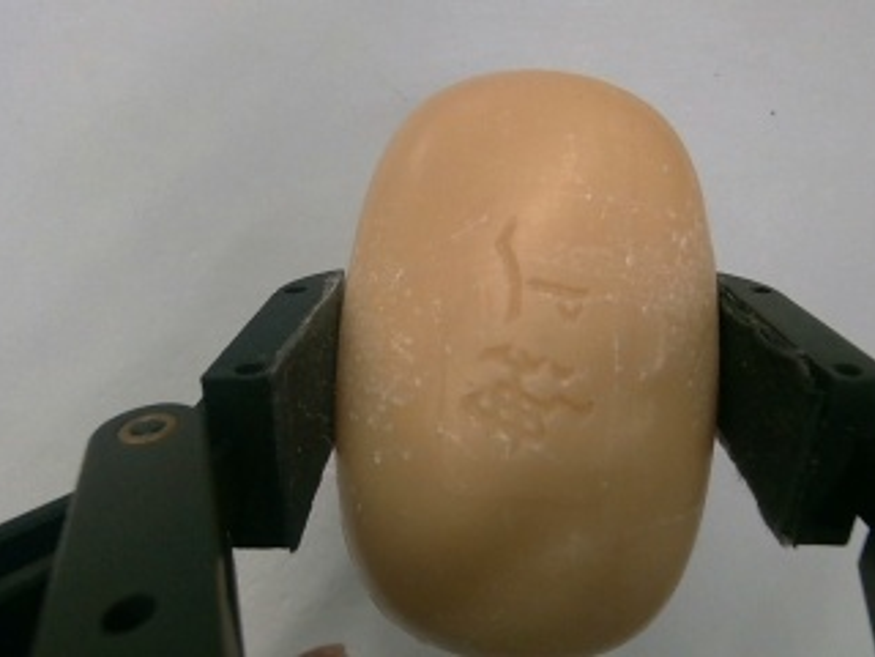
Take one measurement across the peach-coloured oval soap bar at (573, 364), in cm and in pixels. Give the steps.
Real span ≈ 5.8 cm
Edges: (340, 364), (715, 364)
Apparent span = 715 - 340 = 375 px
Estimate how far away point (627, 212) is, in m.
0.09
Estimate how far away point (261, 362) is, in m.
0.07
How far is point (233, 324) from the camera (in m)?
0.15
